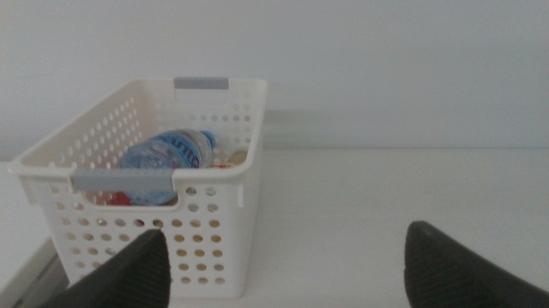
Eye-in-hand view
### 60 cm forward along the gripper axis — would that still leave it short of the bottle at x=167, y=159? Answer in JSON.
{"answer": false}

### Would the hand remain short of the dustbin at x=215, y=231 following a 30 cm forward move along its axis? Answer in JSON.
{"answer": false}

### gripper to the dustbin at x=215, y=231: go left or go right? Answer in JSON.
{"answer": "left"}

